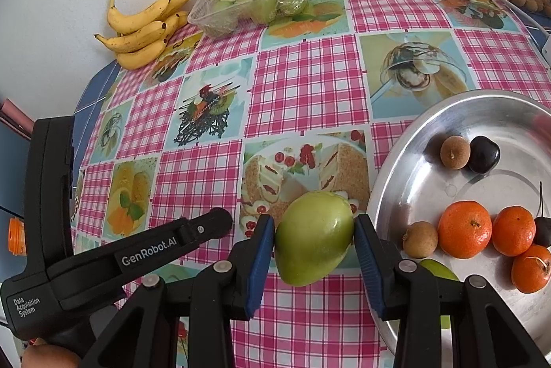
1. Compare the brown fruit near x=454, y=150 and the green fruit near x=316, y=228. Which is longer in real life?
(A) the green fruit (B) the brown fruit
(A)
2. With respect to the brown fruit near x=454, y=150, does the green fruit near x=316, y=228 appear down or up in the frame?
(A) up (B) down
(B)
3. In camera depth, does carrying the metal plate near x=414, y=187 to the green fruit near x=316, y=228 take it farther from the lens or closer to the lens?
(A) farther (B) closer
(B)
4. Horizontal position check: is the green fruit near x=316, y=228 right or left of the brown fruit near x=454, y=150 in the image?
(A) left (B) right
(A)
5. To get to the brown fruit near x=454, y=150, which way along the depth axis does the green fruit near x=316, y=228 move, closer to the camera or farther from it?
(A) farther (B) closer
(A)
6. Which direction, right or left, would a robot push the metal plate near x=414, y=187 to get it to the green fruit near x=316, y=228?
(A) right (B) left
(B)
